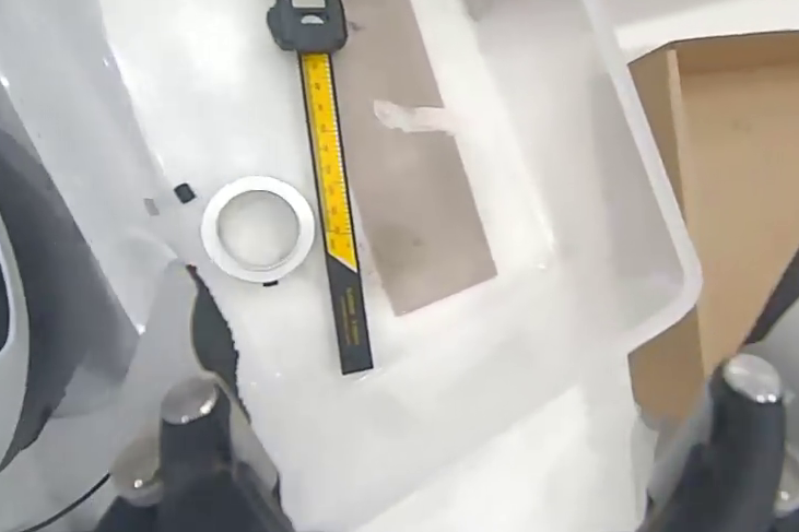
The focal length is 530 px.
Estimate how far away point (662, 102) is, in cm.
26.3
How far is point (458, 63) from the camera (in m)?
0.284
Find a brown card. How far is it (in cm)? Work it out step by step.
Position in the image: (410, 189)
Edge pixels: (340, 112), (436, 81)
Apparent span = √((436 - 340)² + (112 - 81)²) = 101 px
Physical span ≈ 5.4 cm
Distance from the camera = focal length × physical span / apparent span = 530 × 5.4 / 101 = 28.3 cm
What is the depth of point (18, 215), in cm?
76.6
